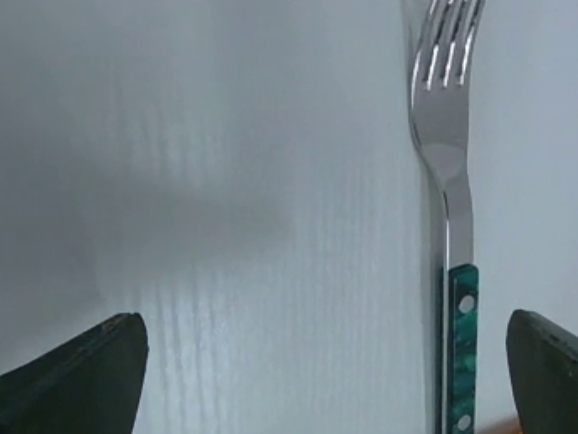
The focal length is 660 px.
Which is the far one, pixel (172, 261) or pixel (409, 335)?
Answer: pixel (409, 335)
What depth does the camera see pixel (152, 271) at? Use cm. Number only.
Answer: 16.3
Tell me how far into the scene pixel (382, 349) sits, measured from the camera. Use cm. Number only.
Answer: 20.8
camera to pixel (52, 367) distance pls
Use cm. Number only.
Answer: 10.9
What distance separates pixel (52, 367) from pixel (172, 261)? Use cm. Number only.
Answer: 5.9
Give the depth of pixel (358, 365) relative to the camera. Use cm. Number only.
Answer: 20.4
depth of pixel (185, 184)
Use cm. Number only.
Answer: 16.3
